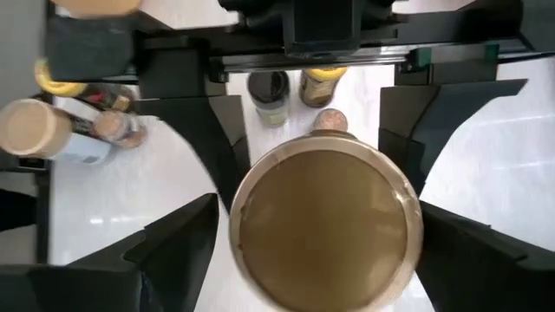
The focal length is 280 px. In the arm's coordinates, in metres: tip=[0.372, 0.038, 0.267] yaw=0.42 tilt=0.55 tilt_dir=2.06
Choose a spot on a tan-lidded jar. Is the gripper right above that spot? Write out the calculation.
Tan-lidded jar: at (326, 217)
Going straight down, the gripper lands at: (308, 204)
Gap right in the image ≈ 0.003 m
Gap up in the image ≈ -0.005 m
Image right, in the arm's axes = (cos(yaw), sin(yaw)) = (cos(0.42), sin(0.42)) = (0.913, 0.408)
Image up, in the arm's axes = (-sin(yaw), cos(yaw)) = (-0.408, 0.913)
Move = gap right * image right + gap up * image up = 0.003 * (0.913, 0.408) + (-0.005) * (-0.408, 0.913) = (0.005, -0.003) m
Target = tip + move = (0.372, 0.038) + (0.005, -0.003) = (0.377, 0.035) m
Distance to move = sqrt(0.005^2 + (-0.003)^2) = 0.006 m
Lined up (within 0.02 m)? 0.006 < 0.02, so yes
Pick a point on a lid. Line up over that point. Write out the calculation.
Lid: at (62, 89)
Going straight down, the gripper lands at: (308, 204)
Gap right in the image ≈ -0.243 m
Gap up in the image ≈ 0.120 m
Image right, in the arm's axes = (cos(yaw), sin(yaw)) = (cos(0.42), sin(0.42)) = (0.913, 0.408)
Image up, in the arm's axes = (-sin(yaw), cos(yaw)) = (-0.408, 0.913)
Move = gap right * image right + gap up * image up = -0.243 * (0.913, 0.408) + 0.120 * (-0.408, 0.913) = (-0.271, 0.010) m
Target = tip + move = (0.372, 0.038) + (-0.271, 0.010) = (0.101, 0.048) m
Distance to move = sqrt((-0.271)^2 + 0.010^2) = 0.271 m
Lined up before moving (within 0.02 m)? 0.271 >= 0.02, so no
